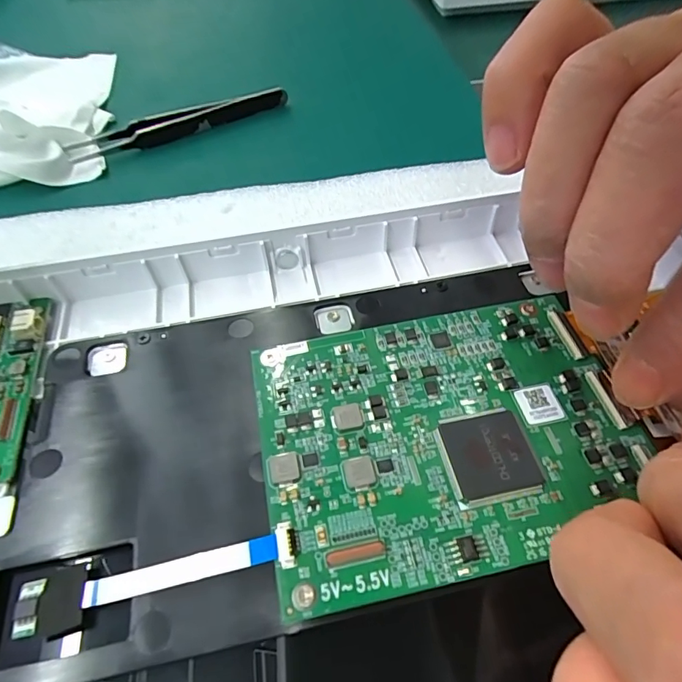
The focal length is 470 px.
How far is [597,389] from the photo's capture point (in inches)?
4.91

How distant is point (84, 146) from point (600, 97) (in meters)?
0.236

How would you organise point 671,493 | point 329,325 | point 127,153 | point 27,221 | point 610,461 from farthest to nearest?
point 127,153
point 27,221
point 329,325
point 610,461
point 671,493

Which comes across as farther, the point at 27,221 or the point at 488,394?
the point at 27,221

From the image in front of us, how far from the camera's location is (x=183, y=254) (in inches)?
6.13

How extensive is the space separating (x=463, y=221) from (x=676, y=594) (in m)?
0.135

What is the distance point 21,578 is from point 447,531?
97 mm

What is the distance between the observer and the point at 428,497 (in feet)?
0.358

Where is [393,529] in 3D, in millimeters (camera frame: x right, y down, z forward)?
(12, 42, 105)

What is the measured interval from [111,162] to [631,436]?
0.247 m

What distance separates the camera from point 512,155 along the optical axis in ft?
0.383

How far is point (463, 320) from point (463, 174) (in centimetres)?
9.5

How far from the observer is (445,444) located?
0.382 feet

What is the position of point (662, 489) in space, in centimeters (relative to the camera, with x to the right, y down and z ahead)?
(5.9, 2.7, 8.7)

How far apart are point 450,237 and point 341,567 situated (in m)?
0.121

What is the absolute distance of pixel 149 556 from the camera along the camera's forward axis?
0.106 m

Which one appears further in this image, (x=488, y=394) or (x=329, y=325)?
(x=329, y=325)

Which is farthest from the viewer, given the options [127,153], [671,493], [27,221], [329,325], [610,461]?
[127,153]

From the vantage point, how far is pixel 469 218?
6.68 inches

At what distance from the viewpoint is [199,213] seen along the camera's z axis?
0.636 feet

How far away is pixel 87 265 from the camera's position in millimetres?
152

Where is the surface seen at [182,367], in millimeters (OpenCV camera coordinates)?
(-47, 8, 139)

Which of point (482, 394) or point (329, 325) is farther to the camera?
point (329, 325)
